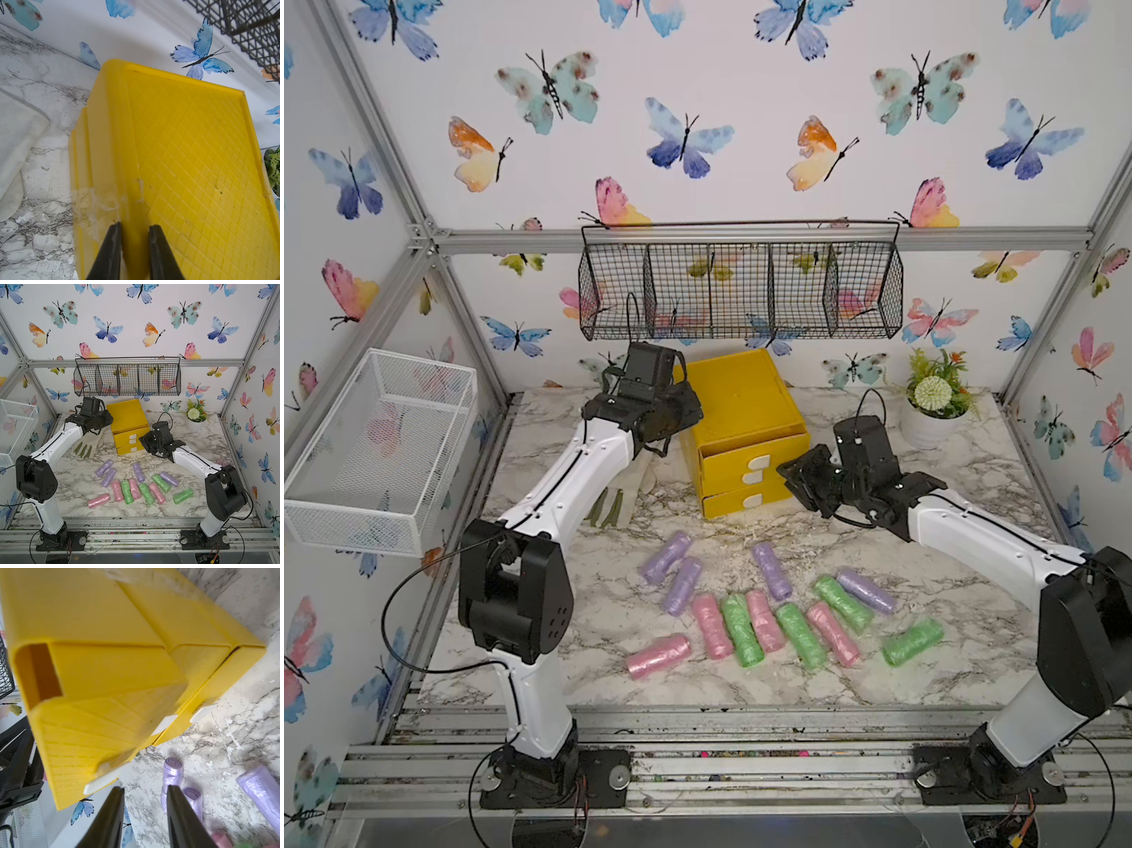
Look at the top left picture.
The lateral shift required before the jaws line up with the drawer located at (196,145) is 5.5 cm right.
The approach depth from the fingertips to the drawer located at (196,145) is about 5.7 cm.
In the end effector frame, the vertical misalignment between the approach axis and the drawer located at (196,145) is 2.6 cm up.
